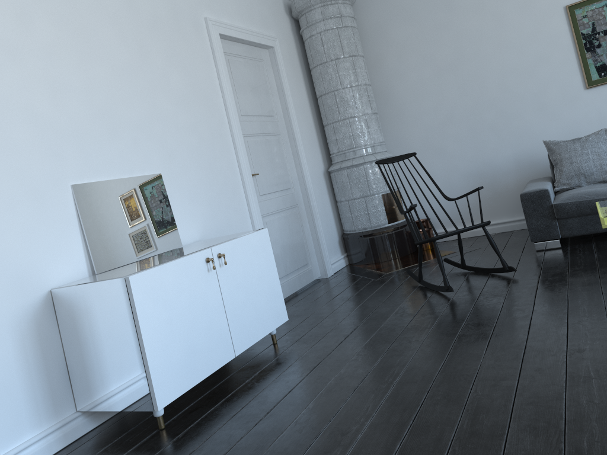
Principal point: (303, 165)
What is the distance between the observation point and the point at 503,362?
7.47 ft

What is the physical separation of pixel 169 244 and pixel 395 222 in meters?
2.71

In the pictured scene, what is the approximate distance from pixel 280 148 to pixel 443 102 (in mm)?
1864

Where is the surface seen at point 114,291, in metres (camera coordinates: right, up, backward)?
(-0.86, -0.58, -2.39)

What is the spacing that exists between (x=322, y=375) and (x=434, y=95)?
3.70 m

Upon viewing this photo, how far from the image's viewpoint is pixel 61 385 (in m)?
2.54

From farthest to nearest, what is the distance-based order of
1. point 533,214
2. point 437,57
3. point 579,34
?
point 437,57 → point 579,34 → point 533,214

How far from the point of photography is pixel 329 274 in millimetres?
5164

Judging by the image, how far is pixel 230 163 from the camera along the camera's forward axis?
417 centimetres

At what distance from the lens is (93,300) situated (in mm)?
2457

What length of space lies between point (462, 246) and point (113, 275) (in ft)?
11.6

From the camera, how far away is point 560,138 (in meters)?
5.07

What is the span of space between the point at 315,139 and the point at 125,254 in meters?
2.98

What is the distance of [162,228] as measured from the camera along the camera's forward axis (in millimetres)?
3309

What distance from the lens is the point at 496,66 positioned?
208 inches

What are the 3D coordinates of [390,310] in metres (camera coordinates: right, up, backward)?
(0.58, -0.97, -3.49)

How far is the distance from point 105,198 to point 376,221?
300 cm

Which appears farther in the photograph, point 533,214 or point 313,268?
point 313,268

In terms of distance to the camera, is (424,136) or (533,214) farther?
(424,136)

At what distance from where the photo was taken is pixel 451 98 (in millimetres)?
5506

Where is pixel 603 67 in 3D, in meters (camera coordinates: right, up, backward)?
(2.79, 0.91, -4.86)

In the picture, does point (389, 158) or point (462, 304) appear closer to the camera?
point (462, 304)

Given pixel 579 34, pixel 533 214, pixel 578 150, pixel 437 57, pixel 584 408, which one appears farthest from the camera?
pixel 437 57
